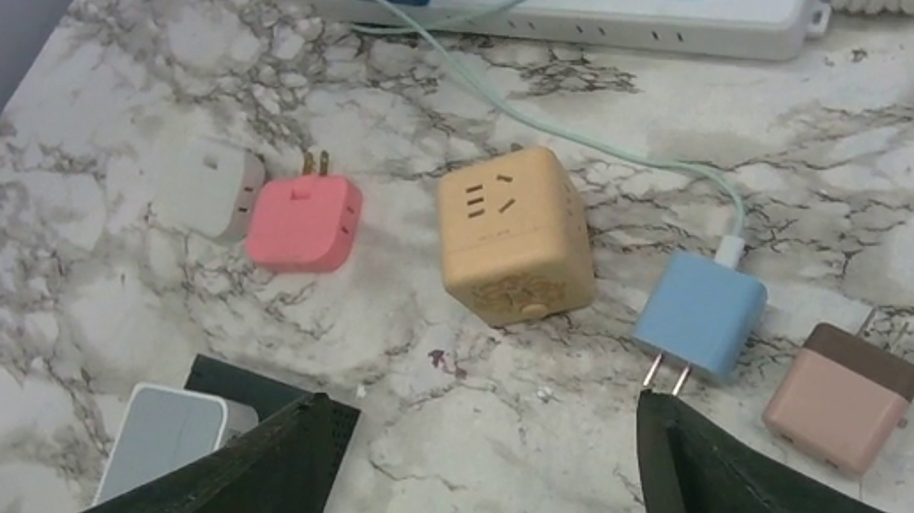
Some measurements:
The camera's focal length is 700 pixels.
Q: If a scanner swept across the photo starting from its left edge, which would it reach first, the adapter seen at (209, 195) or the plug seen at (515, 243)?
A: The adapter
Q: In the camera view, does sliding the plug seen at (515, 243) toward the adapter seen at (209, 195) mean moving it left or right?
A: Left
